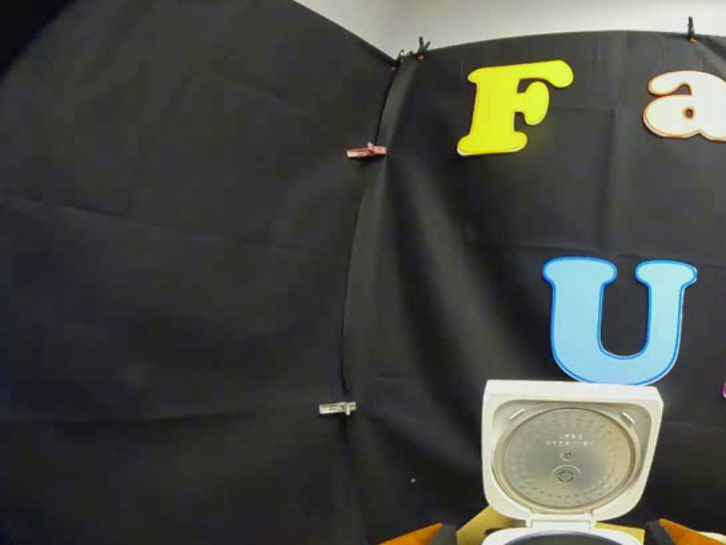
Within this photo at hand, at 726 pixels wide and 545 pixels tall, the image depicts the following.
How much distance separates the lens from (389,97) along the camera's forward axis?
1285 millimetres

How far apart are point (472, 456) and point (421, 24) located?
62.30 inches

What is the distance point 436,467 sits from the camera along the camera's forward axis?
101.5 cm

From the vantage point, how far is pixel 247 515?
853 millimetres

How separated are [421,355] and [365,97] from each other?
0.881 m

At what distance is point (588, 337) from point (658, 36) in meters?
0.963

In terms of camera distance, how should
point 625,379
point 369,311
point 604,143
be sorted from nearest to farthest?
point 625,379 < point 604,143 < point 369,311

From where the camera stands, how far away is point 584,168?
0.883 m

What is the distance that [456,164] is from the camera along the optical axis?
109.7 centimetres

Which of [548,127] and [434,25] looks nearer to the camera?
[548,127]

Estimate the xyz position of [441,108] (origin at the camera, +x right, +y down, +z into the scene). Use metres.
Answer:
(0.183, -0.545, 1.162)

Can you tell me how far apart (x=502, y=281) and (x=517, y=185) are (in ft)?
0.898

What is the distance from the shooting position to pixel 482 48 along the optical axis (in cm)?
111.9

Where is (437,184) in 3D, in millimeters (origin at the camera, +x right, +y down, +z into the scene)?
(187, -269, 1125)

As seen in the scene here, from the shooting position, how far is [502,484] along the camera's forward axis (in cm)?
53.0

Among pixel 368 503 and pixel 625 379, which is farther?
pixel 368 503

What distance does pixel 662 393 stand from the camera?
68.7 cm

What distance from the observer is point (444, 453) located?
3.309ft

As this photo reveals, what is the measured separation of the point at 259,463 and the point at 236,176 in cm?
72.8

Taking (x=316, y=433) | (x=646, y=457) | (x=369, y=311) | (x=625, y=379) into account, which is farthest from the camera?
(x=369, y=311)

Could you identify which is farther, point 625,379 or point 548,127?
point 548,127

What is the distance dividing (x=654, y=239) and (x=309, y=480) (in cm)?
108.5

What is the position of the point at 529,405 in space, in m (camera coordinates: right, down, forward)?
(0.213, 0.200, 0.503)
